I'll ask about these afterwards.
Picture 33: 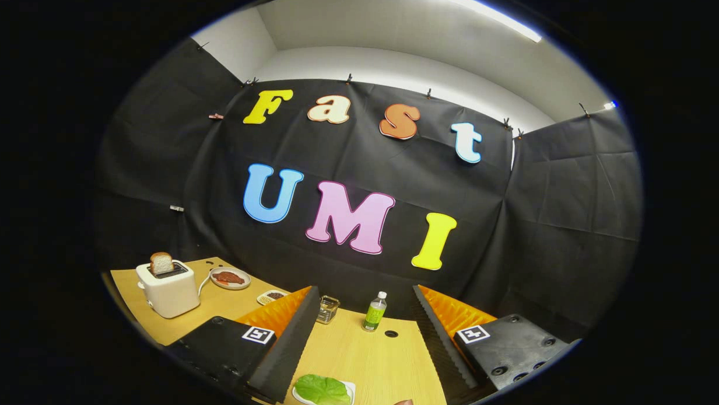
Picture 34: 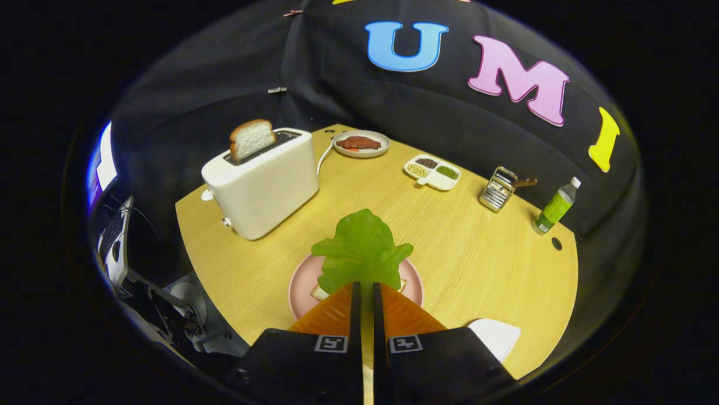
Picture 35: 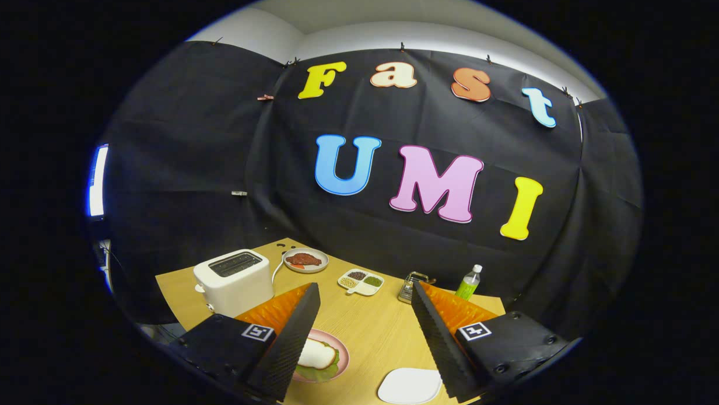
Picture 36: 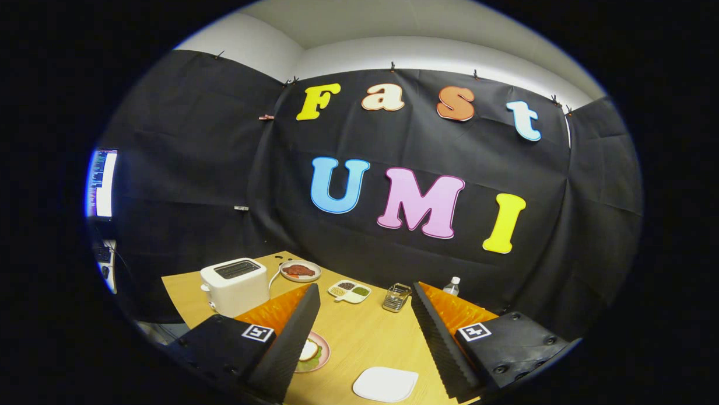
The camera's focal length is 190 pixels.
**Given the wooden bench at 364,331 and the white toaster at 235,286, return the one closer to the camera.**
white toaster

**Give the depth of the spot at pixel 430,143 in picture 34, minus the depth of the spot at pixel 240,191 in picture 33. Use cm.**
-22.6

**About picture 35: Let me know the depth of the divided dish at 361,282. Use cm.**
63.5

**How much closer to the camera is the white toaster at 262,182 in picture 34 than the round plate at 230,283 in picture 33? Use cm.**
33.7

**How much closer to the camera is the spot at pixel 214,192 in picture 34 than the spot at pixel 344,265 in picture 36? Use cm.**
69.1

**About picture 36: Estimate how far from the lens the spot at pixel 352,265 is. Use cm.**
89.4

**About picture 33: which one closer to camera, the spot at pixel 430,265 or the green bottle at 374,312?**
green bottle at 374,312

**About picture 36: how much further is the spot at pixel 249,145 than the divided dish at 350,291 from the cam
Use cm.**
38.9

